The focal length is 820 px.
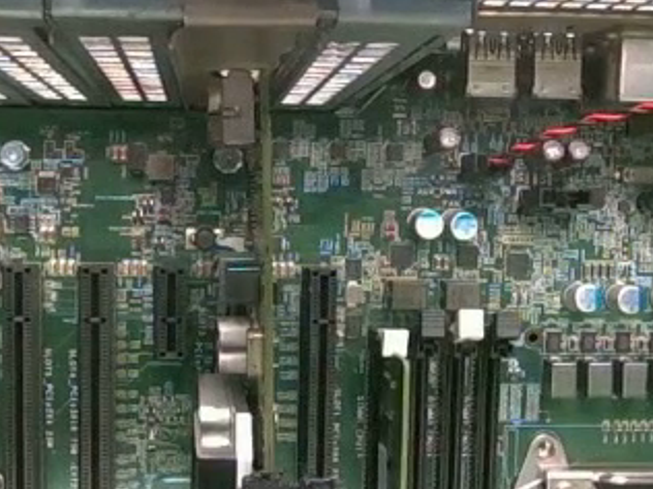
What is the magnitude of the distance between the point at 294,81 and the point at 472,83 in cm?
6.4

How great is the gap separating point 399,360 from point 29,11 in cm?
13.1

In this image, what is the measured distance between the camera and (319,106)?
0.719 feet

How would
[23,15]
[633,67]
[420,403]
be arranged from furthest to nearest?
[420,403] → [633,67] → [23,15]

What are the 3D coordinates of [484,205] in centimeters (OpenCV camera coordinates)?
(4.4, -1.1, 23.6)

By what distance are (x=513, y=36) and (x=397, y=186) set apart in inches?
1.96

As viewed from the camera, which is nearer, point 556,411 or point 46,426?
point 46,426

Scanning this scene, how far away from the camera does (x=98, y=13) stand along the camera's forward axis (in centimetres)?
11.5

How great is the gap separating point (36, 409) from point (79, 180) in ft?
0.212

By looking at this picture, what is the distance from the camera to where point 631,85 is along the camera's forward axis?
212mm

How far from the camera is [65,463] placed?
0.726ft

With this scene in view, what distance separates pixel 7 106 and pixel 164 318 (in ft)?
0.238

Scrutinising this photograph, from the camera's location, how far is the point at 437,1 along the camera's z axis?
0.121m

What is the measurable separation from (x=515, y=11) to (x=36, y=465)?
173mm

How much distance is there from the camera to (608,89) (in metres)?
0.219

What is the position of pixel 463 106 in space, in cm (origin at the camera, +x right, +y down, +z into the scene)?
(3.8, -3.9, 23.2)

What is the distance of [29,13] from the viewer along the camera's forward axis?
11.3 cm

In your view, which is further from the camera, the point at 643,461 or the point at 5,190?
the point at 643,461

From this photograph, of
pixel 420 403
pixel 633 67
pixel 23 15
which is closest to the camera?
pixel 23 15

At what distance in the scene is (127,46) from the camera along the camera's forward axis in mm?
136

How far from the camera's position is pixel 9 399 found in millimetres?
218

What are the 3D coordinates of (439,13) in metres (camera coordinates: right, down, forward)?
(0.016, -0.034, 0.121)

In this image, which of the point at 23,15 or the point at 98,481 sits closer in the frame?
the point at 23,15
